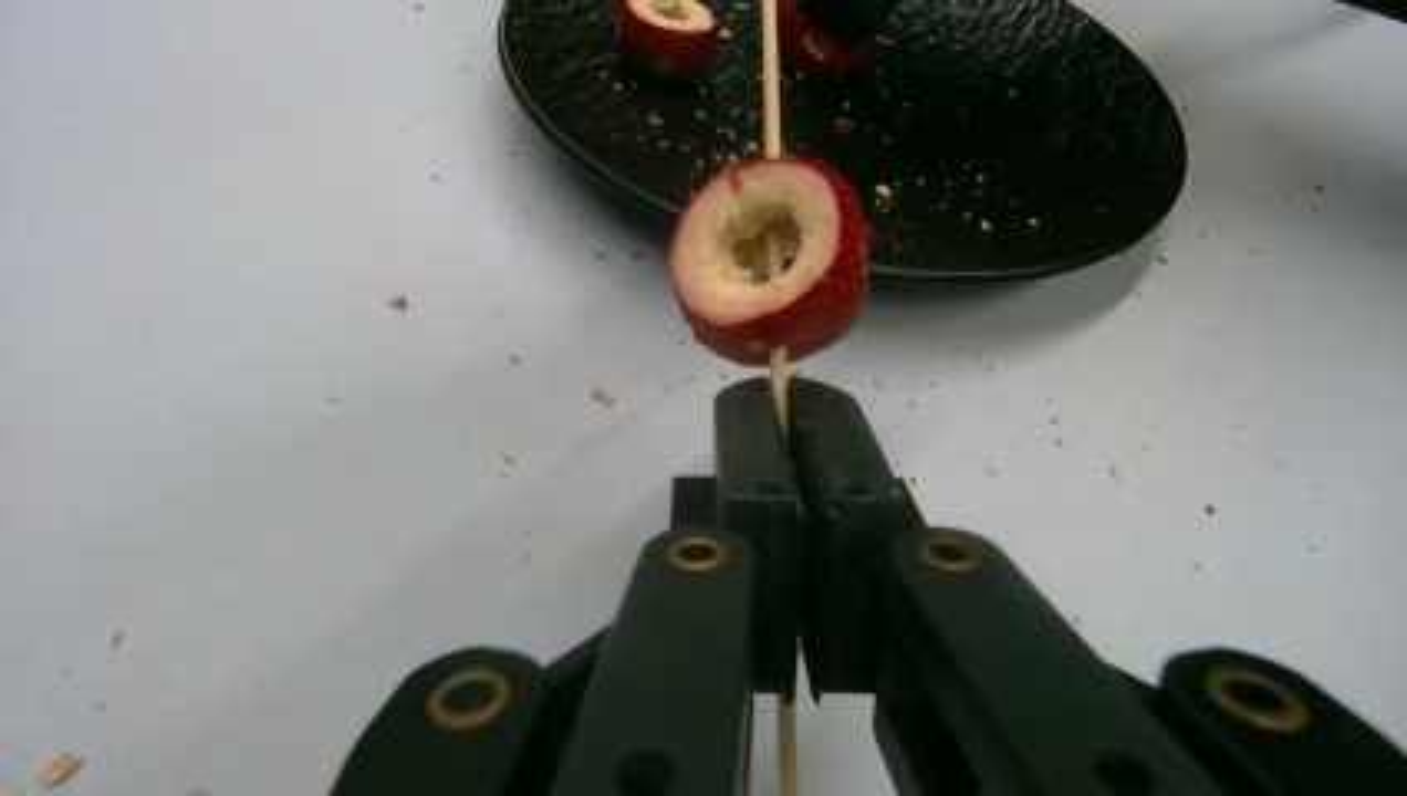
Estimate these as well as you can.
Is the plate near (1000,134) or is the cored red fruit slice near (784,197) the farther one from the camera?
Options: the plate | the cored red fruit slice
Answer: the plate
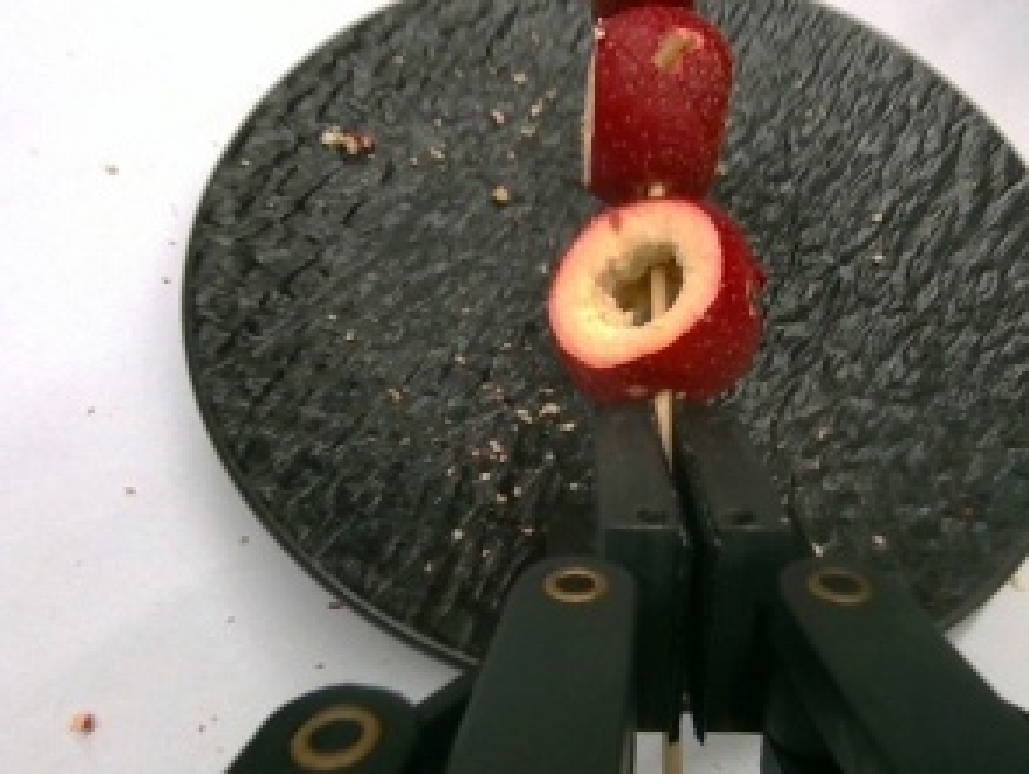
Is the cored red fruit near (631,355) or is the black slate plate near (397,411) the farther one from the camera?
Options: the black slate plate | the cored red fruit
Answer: the black slate plate
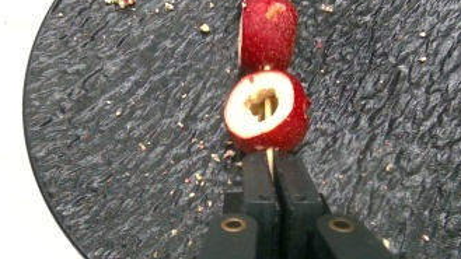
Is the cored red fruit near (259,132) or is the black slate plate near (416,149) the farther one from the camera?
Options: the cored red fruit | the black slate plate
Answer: the black slate plate
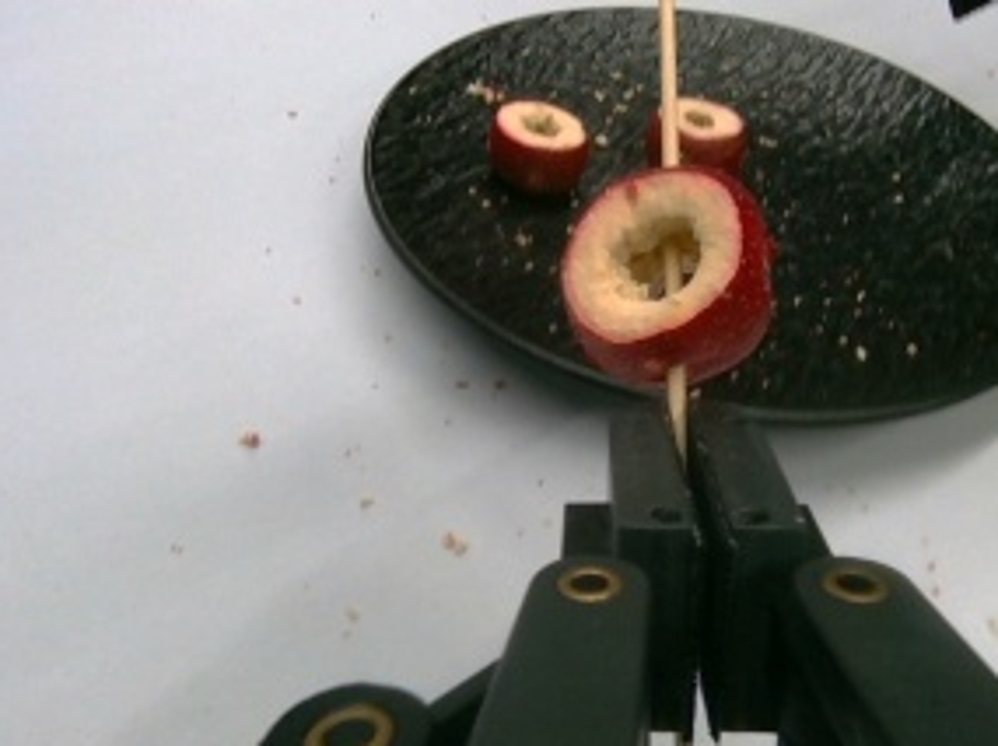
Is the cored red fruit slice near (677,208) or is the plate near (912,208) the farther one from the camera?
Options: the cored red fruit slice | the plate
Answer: the plate
